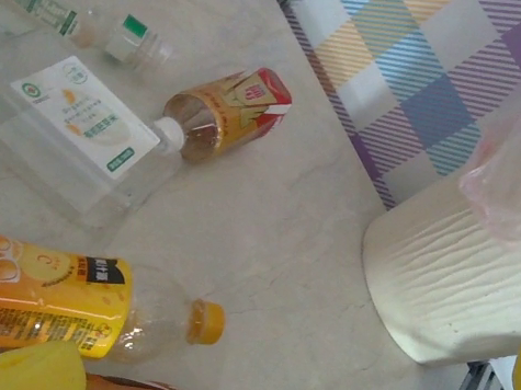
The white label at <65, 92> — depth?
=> Around 294 mm.
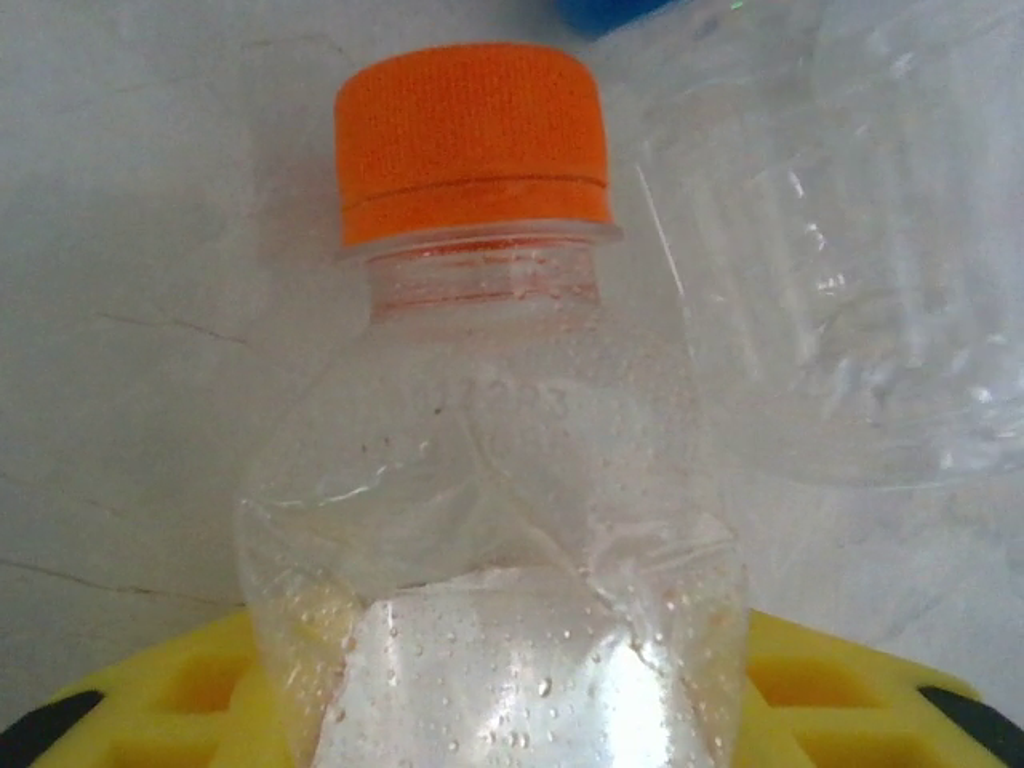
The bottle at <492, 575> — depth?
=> Around 54 mm.
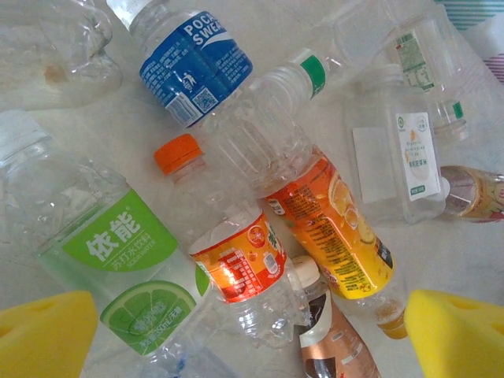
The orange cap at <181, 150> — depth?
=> Around 200 mm.
